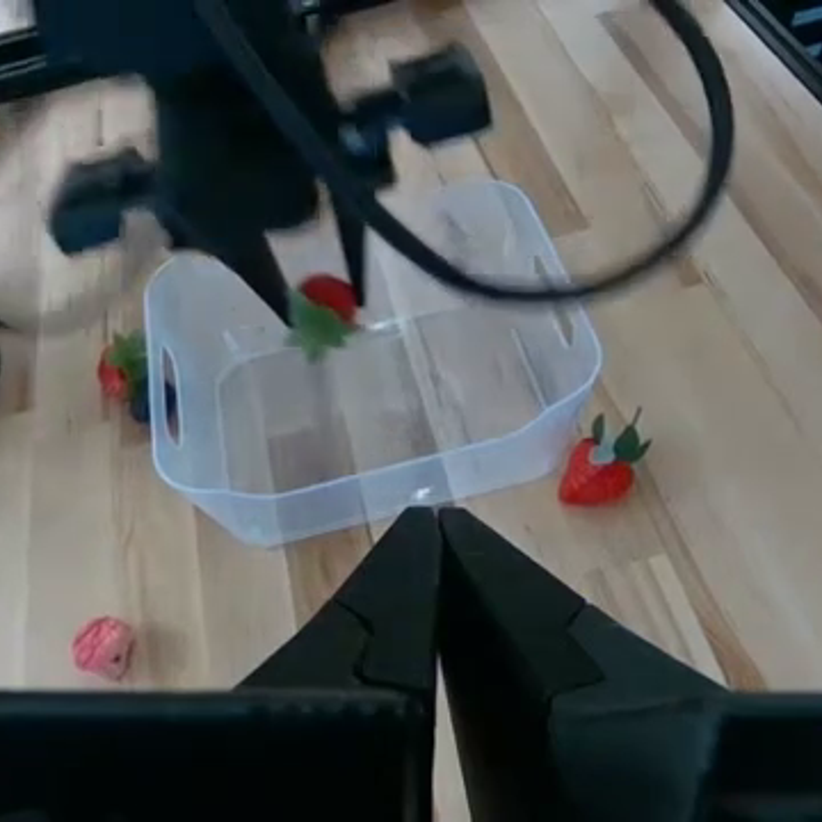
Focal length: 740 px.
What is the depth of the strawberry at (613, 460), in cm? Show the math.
Real size ≈ 2.9 cm
Opposite edges: (577, 445), (634, 469)
Size in pixels = √((634 − 577)² + (469 − 445)²) = 62 px
Distance = focal length × real size ÷ size in pixels = 740 × 2.9 ÷ 62 = 34.6 cm
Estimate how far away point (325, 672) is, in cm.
6.1
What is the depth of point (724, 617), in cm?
31.9
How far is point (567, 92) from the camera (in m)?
0.521
